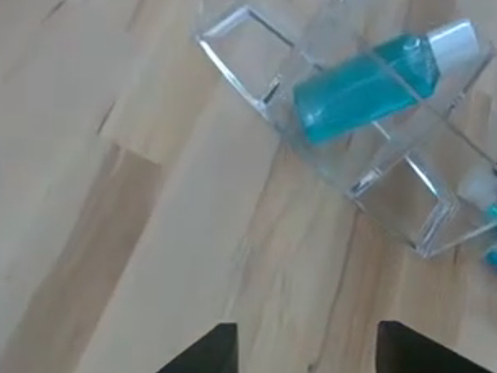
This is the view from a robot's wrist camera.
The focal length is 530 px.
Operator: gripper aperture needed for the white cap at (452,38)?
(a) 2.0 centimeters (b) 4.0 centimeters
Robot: a
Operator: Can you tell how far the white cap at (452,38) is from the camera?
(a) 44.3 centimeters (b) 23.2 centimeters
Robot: b
